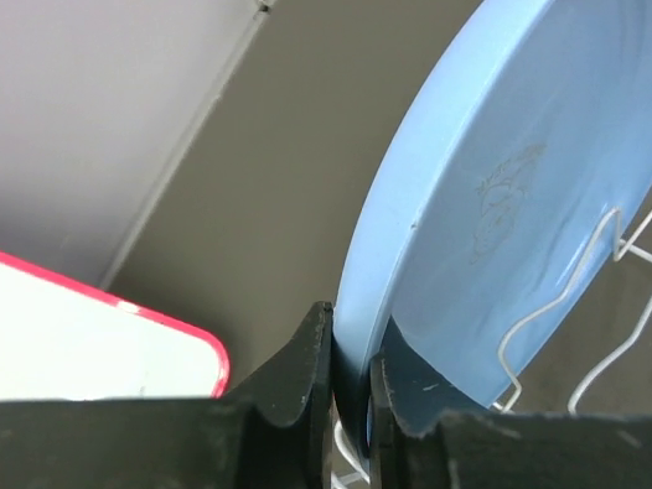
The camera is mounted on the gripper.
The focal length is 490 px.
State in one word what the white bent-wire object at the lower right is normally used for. Holding
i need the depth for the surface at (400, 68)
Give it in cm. Along the camera's viewing axis, the surface at (400, 68) is 37.5 cm out.
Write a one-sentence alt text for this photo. A robot gripper holds the edge of a light-blue plate beside a white wire rack.
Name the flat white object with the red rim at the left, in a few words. Possibly a tray or board
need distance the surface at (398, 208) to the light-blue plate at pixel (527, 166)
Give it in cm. The real-world distance between the surface at (398, 208) and the light-blue plate at pixel (527, 166) is approximately 10.2 cm.
